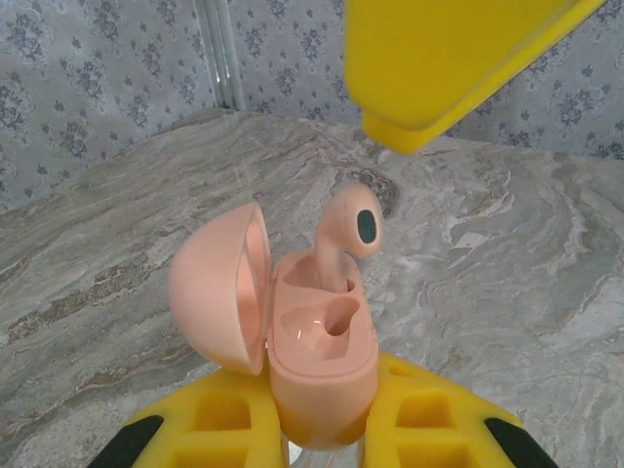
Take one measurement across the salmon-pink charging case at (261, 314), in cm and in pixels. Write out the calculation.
Physical size ≈ 3.7 cm
Opposite edges: (173, 312), (371, 317)
Apparent size = √((371 - 173)² + (317 - 312)²) = 198 px
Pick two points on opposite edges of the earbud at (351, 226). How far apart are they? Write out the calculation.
Physical size ≈ 2.4 cm
Opposite edges: (332, 290), (364, 185)
Apparent size = √((364 - 332)² + (290 - 185)²) = 110 px
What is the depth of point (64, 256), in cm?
37.3
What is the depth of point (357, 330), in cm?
7.2
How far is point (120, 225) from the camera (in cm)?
41.0
